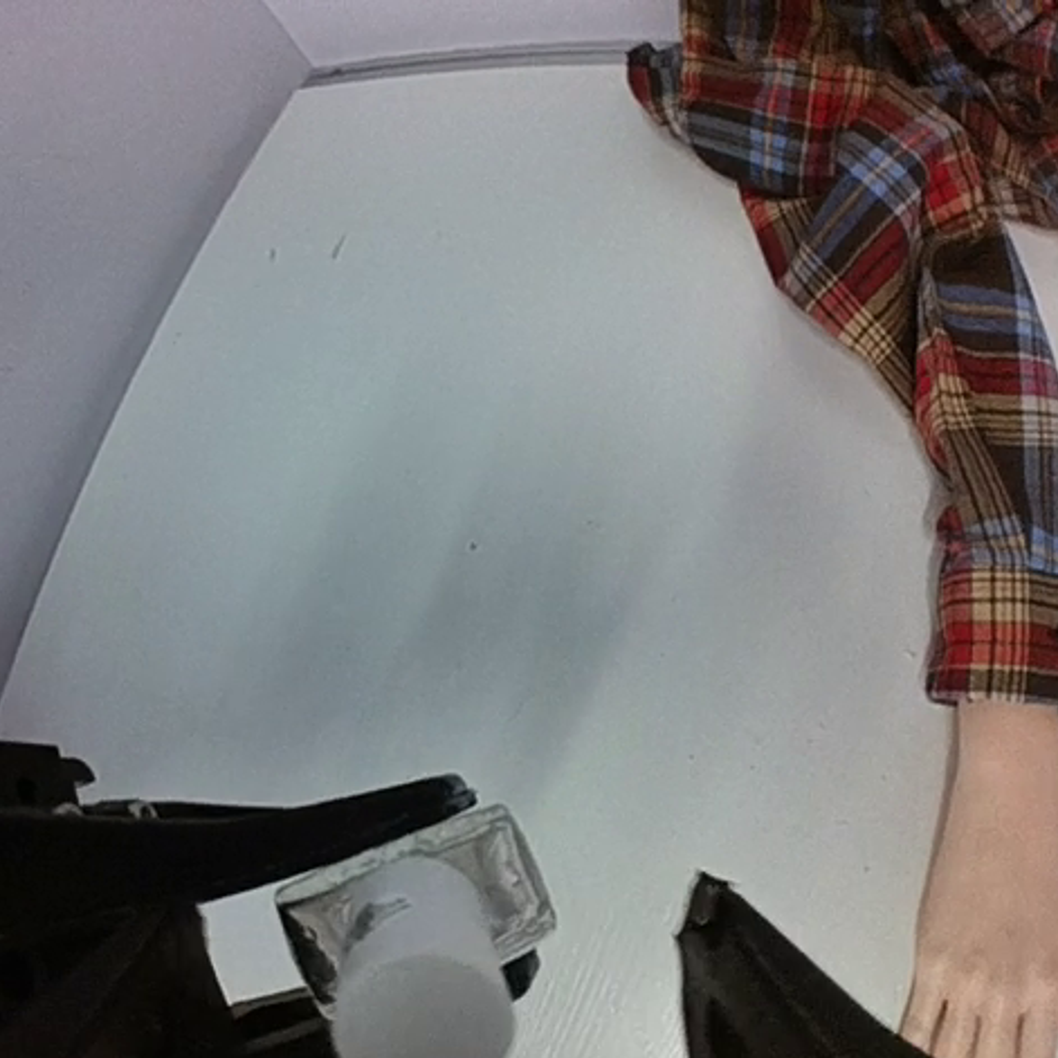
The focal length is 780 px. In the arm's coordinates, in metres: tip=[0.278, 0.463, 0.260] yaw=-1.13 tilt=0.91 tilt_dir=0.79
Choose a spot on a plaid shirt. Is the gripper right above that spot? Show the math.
Plaid shirt: at (874, 124)
Spot straight below the gripper: (463, 927)
Gap right in the image: about 0.149 m
Gap up in the image: about 0.310 m
Image right, in the arm's axes = (cos(yaw), sin(yaw)) = (cos(-1.13), sin(-1.13)) = (0.427, -0.904)
Image up, in the arm's axes = (-sin(yaw), cos(yaw)) = (0.904, 0.427)
Move = gap right * image right + gap up * image up = 0.149 * (0.427, -0.904) + 0.310 * (0.904, 0.427) = (0.344, -0.002) m
Goal = tip + move = (0.278, 0.463) + (0.344, -0.002) = (0.622, 0.461) m
Length of the move = sqrt(0.344^2 + (-0.002)^2) = 0.344 m
Lined up (within 0.02 m)? 0.344 >= 0.02, so no
